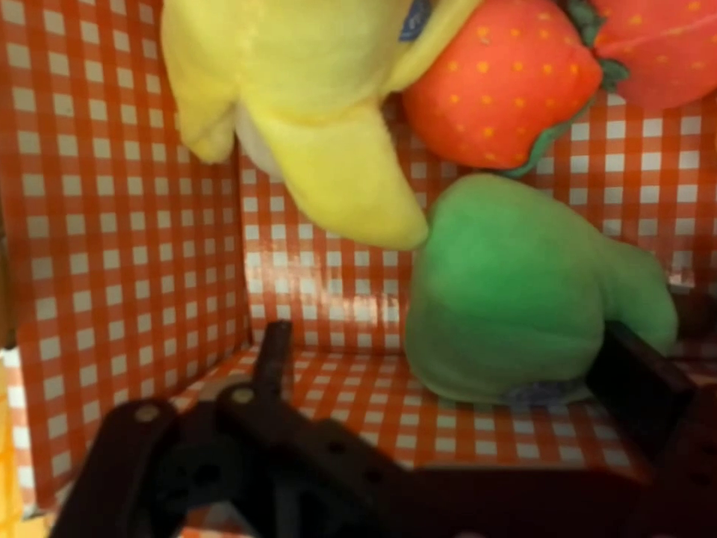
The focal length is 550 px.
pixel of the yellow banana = (331, 164)
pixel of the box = (113, 224)
